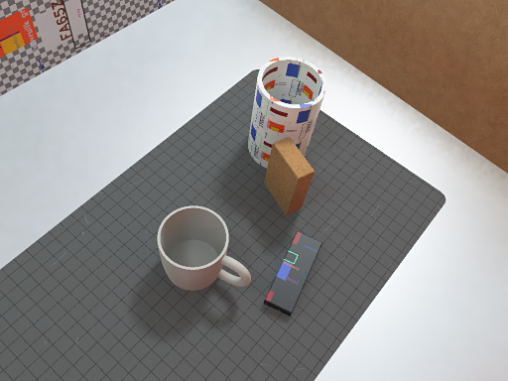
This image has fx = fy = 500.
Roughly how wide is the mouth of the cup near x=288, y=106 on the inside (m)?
0.07
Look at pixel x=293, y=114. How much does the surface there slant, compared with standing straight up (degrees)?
0
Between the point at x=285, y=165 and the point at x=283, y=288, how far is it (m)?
0.13
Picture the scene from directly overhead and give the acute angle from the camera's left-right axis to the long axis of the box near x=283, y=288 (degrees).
65
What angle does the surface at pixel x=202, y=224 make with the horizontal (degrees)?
87
